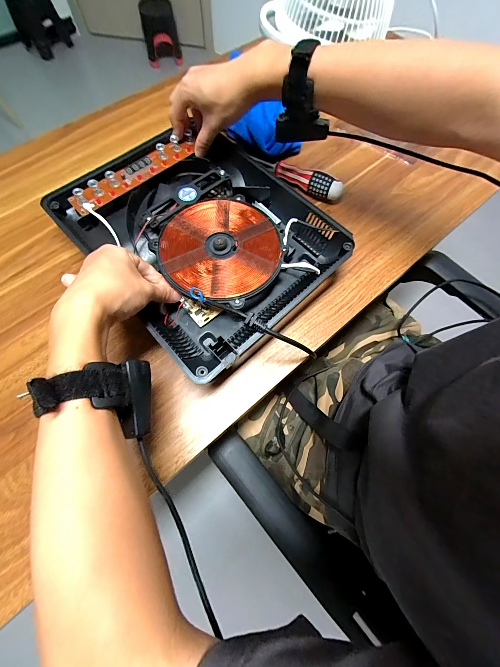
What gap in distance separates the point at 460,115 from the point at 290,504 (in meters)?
0.483

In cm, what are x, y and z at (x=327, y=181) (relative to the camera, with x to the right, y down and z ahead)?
(11.9, -23.5, 43.2)

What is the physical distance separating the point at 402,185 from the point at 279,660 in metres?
0.592

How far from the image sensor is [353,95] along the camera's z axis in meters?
0.306

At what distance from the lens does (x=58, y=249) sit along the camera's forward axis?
416 mm

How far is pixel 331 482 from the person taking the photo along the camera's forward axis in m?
0.453

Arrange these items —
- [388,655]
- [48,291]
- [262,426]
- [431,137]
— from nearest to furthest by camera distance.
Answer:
[388,655] → [431,137] → [48,291] → [262,426]

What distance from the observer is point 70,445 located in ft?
0.558

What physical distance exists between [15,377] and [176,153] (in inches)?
15.03

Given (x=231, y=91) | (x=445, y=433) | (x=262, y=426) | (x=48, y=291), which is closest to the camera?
(x=445, y=433)

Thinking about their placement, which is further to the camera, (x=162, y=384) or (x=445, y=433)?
(x=162, y=384)

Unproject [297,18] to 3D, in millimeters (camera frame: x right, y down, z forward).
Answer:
(98, -650, 579)

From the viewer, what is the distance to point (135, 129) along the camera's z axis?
0.528m

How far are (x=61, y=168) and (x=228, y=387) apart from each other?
483mm

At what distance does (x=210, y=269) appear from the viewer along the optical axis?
13.65 inches

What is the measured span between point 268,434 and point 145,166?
0.462 meters

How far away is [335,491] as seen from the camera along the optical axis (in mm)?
444

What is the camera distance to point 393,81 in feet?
0.923

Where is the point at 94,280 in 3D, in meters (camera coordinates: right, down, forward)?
(-0.136, -0.047, 0.246)

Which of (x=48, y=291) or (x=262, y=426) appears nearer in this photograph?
(x=48, y=291)

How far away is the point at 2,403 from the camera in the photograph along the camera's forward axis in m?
0.336

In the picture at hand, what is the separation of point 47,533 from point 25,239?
17.26 inches

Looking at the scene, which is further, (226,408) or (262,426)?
(262,426)
